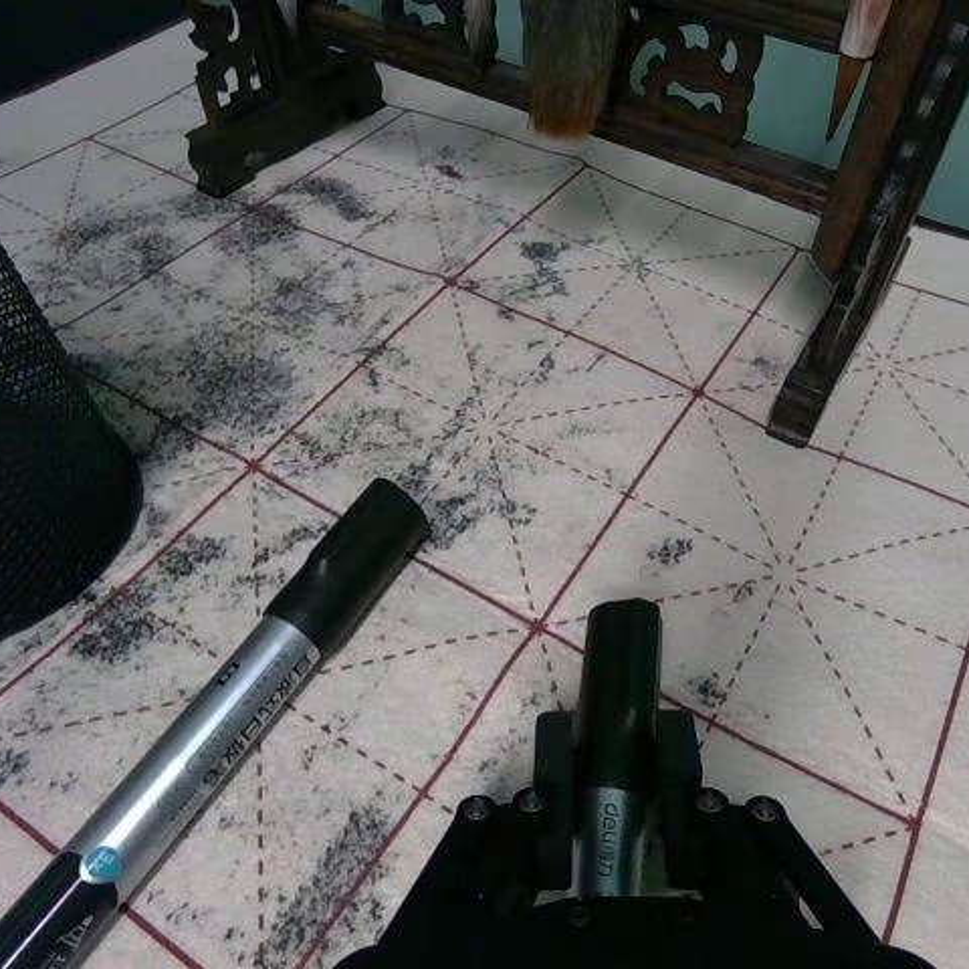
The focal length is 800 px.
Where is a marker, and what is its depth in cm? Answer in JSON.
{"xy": [63, 913], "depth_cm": 15.2}
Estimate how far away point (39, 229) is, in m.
0.31
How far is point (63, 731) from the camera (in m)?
0.18
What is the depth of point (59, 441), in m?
0.19
